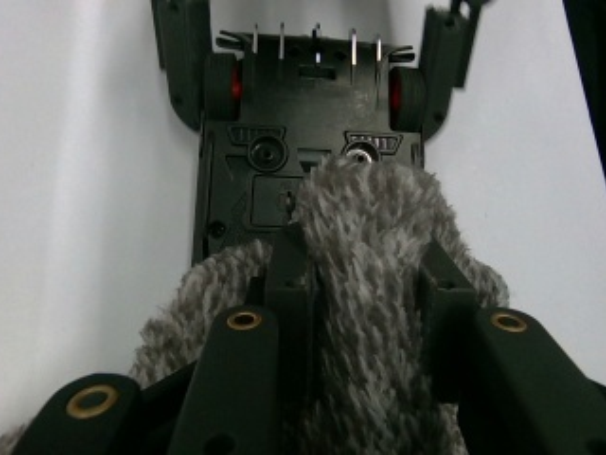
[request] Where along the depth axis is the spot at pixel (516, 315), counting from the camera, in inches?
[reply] ~2.7 in
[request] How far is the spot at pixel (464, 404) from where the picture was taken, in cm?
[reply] ~7.1 cm
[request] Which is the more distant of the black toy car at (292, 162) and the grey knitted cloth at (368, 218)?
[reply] The black toy car
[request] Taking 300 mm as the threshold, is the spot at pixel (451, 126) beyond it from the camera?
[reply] No
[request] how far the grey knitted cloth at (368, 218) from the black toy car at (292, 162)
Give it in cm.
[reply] ~3.4 cm
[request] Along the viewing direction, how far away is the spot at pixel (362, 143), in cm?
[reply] ~13.0 cm
